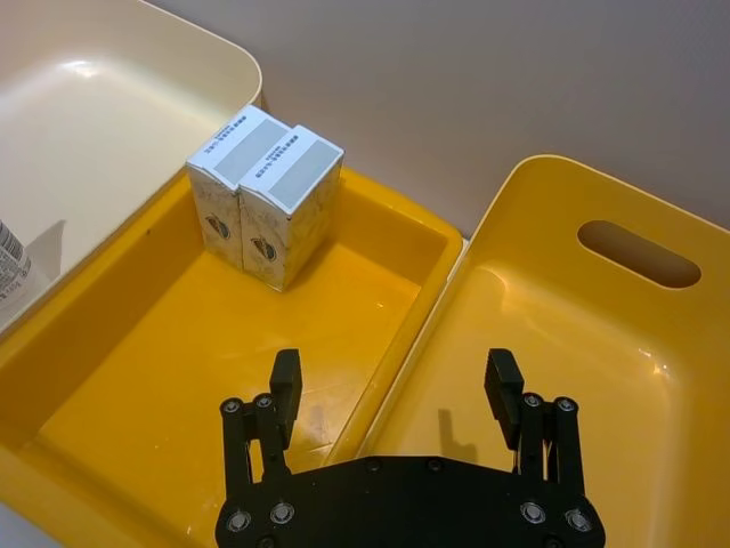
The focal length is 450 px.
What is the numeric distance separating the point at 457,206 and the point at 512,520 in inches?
10.86

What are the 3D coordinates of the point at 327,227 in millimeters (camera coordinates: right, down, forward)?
(-29, -35, 340)

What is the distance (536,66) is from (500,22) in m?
0.03

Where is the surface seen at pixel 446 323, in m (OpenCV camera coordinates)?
(0.060, 0.037, 0.337)

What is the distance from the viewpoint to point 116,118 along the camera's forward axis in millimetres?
397

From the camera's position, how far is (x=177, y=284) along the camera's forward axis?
0.32 meters

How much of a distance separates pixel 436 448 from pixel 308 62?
0.29 meters

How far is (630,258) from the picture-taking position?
310 mm

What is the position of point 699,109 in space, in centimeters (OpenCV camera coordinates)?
(16.8, -8.3, 22.4)

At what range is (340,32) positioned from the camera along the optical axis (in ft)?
0.97

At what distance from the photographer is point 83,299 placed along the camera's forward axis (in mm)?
245

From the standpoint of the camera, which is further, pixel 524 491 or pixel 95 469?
pixel 95 469

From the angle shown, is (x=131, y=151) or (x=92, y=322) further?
(x=131, y=151)

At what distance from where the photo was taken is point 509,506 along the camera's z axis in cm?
11.2

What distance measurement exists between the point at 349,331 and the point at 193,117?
0.25m

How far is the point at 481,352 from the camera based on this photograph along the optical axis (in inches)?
13.00

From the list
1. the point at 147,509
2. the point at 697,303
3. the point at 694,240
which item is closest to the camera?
the point at 147,509

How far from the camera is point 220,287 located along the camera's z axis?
1.067 feet

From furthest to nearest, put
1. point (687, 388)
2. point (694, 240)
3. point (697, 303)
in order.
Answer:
point (687, 388)
point (697, 303)
point (694, 240)

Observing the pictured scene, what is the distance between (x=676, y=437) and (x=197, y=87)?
1.547 ft

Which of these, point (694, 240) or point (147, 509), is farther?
point (694, 240)

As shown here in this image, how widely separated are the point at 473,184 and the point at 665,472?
238mm

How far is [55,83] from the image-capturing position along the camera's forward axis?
40.8cm
